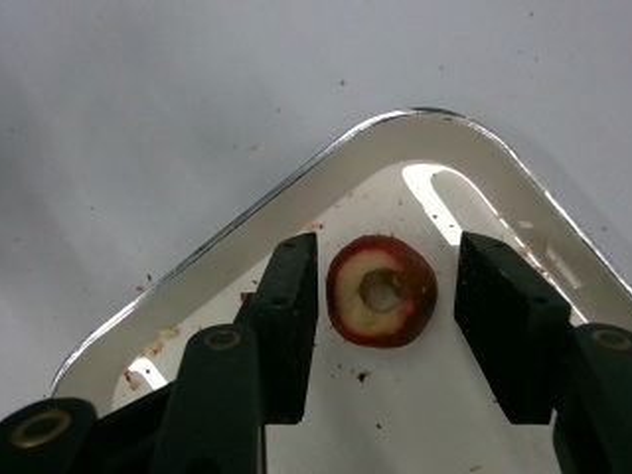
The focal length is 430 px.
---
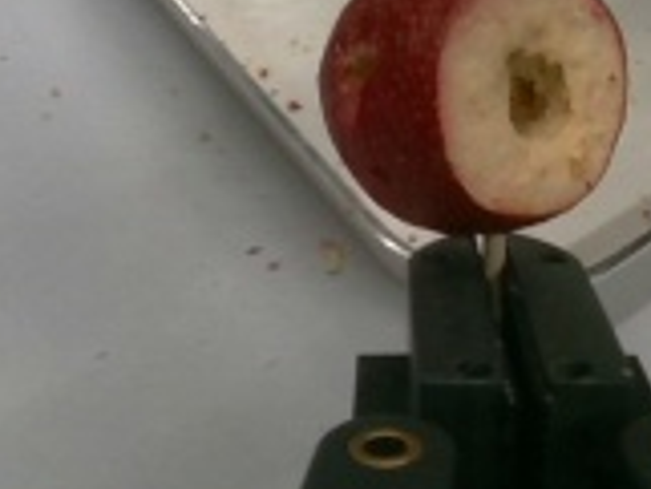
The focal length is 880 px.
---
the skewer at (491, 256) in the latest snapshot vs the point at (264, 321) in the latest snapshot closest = The skewer at (491, 256) in the latest snapshot.
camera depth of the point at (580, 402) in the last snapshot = 2.9 inches.
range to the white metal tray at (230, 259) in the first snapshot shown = 5.0 inches.
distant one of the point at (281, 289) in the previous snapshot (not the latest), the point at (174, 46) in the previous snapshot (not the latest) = The point at (174, 46) in the previous snapshot (not the latest).
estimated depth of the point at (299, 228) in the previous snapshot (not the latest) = 5.1 inches.
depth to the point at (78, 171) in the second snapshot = 6.6 inches.
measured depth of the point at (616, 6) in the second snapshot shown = 8.3 inches.
